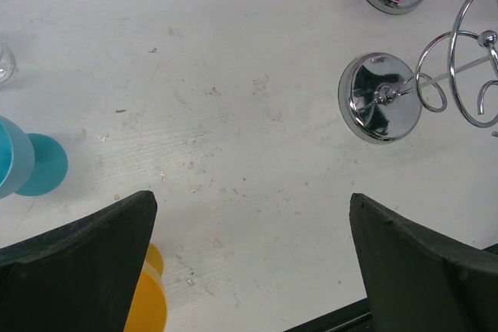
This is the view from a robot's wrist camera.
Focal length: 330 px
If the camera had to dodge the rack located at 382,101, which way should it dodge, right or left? left
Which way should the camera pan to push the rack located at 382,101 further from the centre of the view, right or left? left
